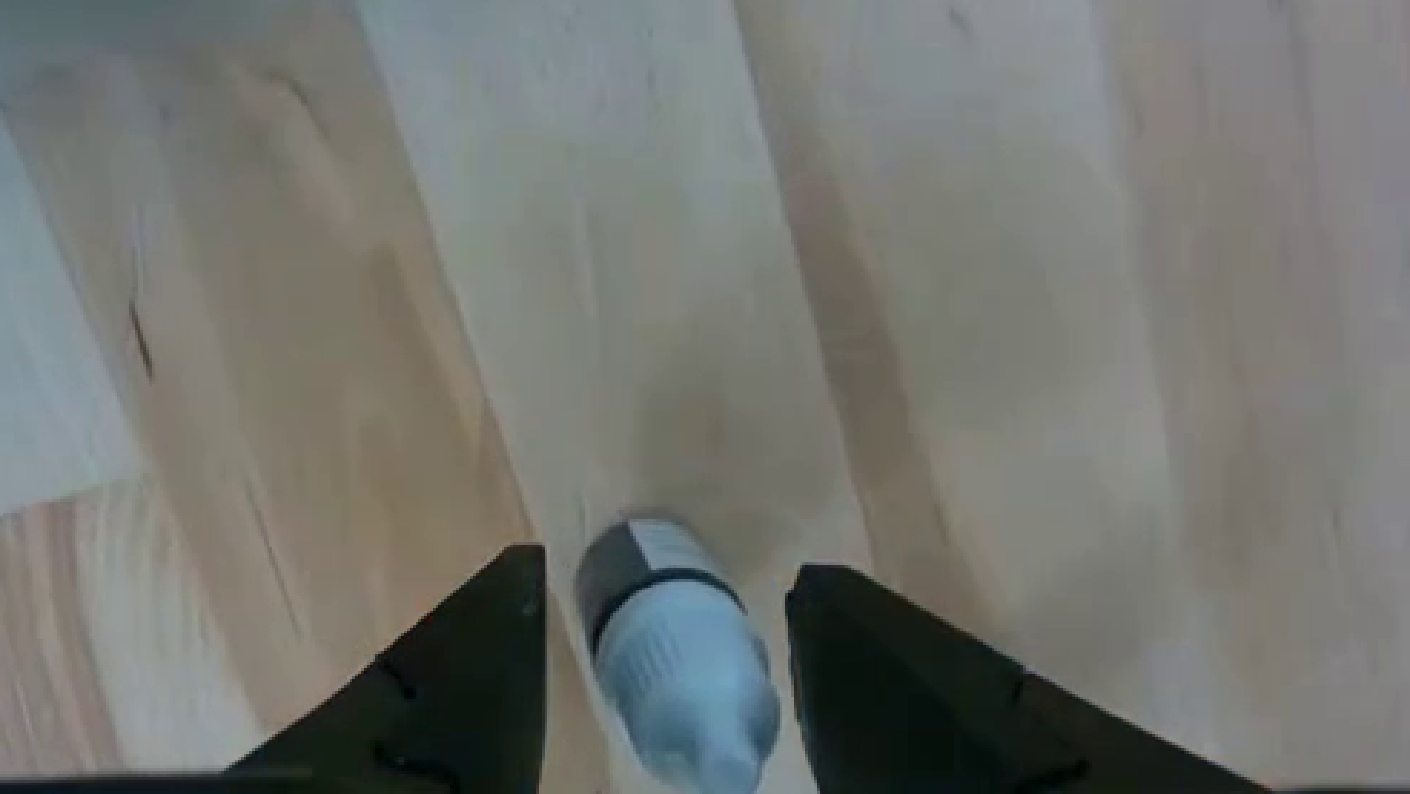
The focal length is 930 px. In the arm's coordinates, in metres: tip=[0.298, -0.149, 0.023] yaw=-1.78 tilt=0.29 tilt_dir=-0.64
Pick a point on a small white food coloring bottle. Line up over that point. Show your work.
Small white food coloring bottle: at (674, 657)
Where the gripper would land: (681, 593)
Gap right in the image ~ -0.005 m
Gap up in the image ~ 0.000 m
Image right, in the arm's axes = (cos(yaw), sin(yaw)) = (cos(-1.78), sin(-1.78)) = (-0.208, -0.978)
Image up, in the arm's axes = (-sin(yaw), cos(yaw)) = (0.978, -0.208)
Move = gap right * image right + gap up * image up = -0.005 * (-0.208, -0.978) + 0.000 * (0.978, -0.208) = (0.001, 0.005) m
Goal = tip + move = (0.298, -0.149) + (0.001, 0.005) = (0.299, -0.144) m
Distance to move = sqrt(0.001**2 + 0.005**2) = 0.005 m
Lined up already (within 0.02 m)? 0.005 < 0.02, so yes
